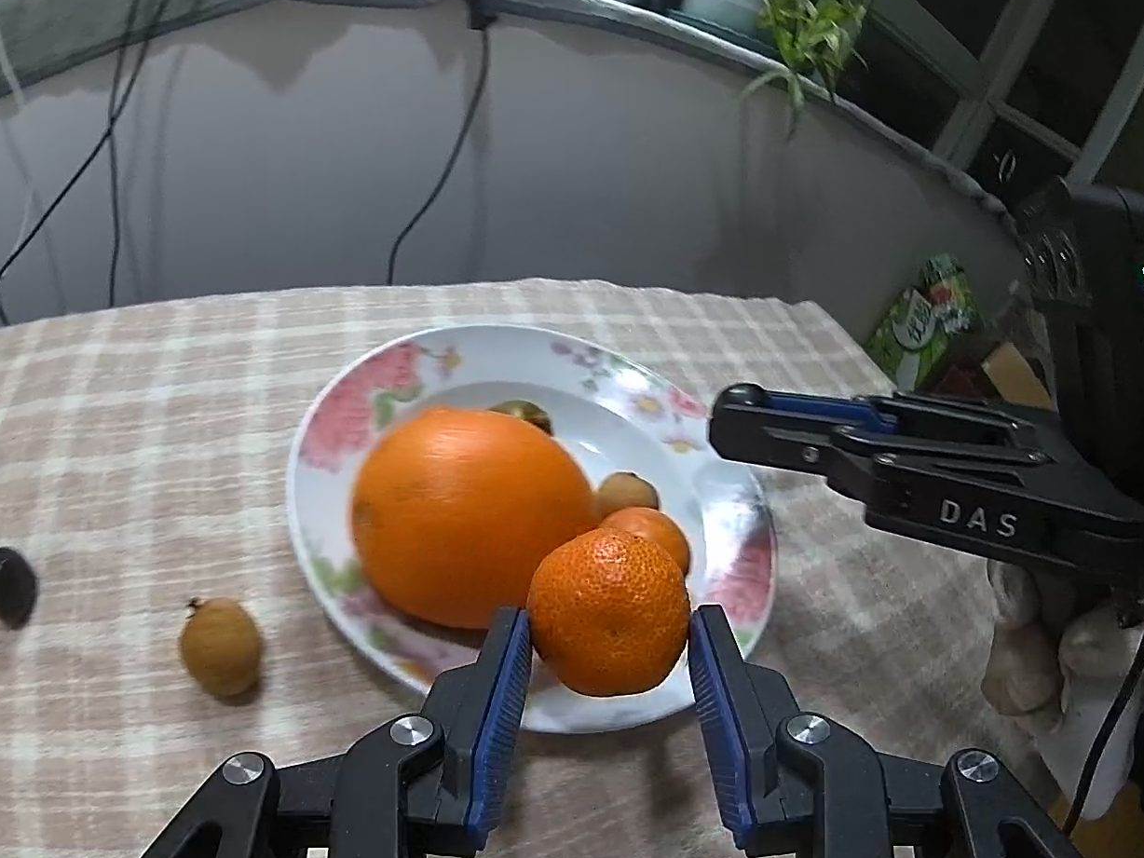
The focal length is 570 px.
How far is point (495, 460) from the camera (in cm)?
14.6
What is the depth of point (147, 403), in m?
0.190
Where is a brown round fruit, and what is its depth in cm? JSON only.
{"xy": [220, 644], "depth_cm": 12.9}
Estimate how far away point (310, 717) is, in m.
0.144
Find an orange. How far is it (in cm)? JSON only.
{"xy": [463, 500], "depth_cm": 13.8}
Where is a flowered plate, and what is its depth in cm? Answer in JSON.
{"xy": [619, 416], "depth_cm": 25.5}
